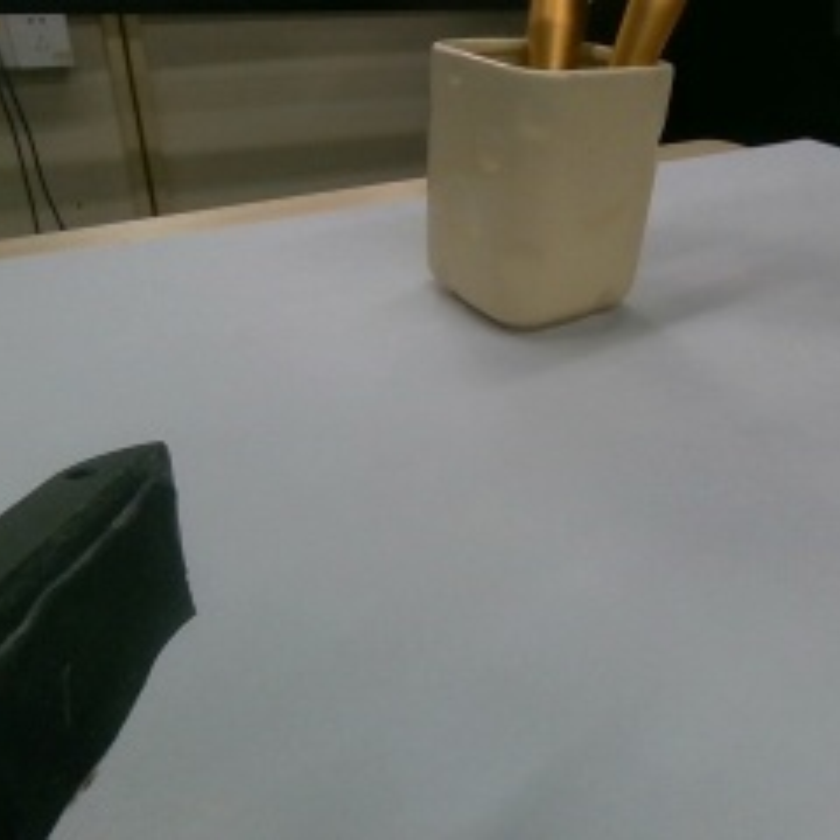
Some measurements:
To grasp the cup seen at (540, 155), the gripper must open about 9.6 cm.
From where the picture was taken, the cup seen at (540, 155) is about 28.8 cm away.
